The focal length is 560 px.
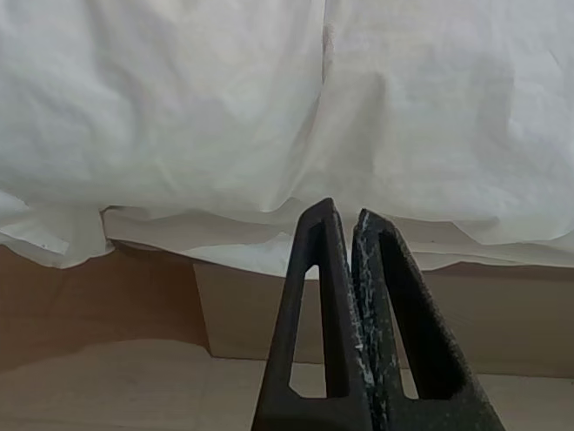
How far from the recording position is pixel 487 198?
1.538 ft

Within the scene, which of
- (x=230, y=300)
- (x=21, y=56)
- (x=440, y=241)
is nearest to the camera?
(x=21, y=56)

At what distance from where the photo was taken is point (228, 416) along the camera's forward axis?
2.698 ft

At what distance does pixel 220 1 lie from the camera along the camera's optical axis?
468 millimetres

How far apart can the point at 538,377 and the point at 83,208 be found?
0.737 metres

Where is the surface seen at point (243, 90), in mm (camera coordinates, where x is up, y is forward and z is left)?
(104, 477, 36)

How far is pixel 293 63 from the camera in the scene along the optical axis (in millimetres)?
482

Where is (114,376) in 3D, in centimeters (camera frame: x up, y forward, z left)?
(-25.7, 88.5, 27.3)

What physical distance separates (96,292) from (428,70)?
0.776 meters

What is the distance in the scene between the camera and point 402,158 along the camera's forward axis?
0.477m

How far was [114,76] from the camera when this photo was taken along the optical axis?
0.463 meters

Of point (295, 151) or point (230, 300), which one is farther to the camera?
point (230, 300)

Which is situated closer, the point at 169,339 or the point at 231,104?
the point at 231,104

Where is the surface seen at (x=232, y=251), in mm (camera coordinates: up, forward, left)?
(-41, 633, 60)

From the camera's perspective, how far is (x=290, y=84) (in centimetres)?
48.5

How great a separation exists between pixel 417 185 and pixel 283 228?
16.8cm

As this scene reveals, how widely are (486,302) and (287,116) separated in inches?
17.01

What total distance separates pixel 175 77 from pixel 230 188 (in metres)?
0.111

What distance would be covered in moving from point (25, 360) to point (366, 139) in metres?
0.726

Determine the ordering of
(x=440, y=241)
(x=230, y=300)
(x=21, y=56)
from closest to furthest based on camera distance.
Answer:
(x=21, y=56) → (x=440, y=241) → (x=230, y=300)

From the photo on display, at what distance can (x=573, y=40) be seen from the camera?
17.11 inches

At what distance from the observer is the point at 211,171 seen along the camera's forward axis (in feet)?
1.651

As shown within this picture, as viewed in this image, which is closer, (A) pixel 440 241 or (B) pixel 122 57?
(B) pixel 122 57
